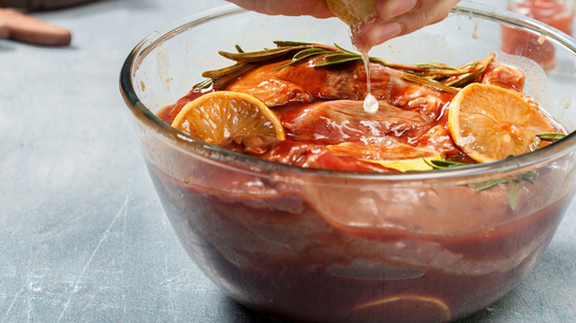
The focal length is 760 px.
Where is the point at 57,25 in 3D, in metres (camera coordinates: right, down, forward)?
(-1.07, -0.63, 3.50)

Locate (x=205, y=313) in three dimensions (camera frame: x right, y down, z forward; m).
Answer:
(-0.19, 0.35, 1.74)

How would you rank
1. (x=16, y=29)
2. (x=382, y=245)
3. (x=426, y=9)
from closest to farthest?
(x=382, y=245)
(x=426, y=9)
(x=16, y=29)

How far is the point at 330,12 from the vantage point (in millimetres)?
1814

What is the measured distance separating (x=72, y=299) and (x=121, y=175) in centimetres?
63

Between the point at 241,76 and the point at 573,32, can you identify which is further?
the point at 573,32

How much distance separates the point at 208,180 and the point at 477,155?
0.59 metres

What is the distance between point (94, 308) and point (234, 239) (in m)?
0.49

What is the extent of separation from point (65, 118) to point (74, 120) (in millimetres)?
37

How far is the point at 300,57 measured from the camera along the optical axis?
196 centimetres

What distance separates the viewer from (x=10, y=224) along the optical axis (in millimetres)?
2096

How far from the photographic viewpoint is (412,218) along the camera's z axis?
1.36 meters

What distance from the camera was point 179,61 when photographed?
2.05 m

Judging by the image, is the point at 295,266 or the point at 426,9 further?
the point at 426,9

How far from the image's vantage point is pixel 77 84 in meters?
2.94

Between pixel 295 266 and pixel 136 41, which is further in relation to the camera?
pixel 136 41

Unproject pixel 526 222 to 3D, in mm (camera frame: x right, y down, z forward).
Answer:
(456, 117, 1462)

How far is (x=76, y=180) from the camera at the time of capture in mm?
2316

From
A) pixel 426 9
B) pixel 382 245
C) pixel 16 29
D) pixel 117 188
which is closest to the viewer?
pixel 382 245

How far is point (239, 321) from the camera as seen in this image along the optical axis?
171 centimetres

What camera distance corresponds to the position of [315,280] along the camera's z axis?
145 centimetres

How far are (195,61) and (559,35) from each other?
949 millimetres

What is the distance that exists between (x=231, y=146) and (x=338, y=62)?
1.78ft
